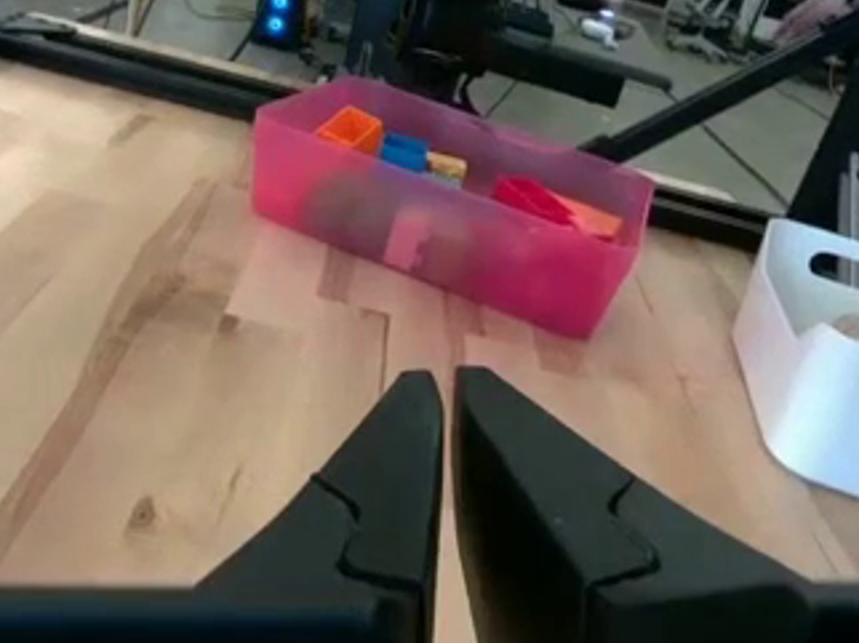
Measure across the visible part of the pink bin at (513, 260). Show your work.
Actual span ~ 24.5 cm
Opposite edges: (253, 132), (631, 264)
Span in the image = sqrt((631 - 253)**2 + (264 - 132)**2) = 400 px
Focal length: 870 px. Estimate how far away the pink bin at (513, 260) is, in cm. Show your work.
Distance = focal length * actual span / span in the image = 870 * 24.5 / 400 = 53.3 cm
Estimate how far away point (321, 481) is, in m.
0.075
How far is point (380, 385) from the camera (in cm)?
42.5
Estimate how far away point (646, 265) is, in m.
0.671
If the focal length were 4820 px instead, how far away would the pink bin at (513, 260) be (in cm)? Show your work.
Distance = focal length * actual span / span in the image = 4820 * 24.5 / 400 = 295.2 cm
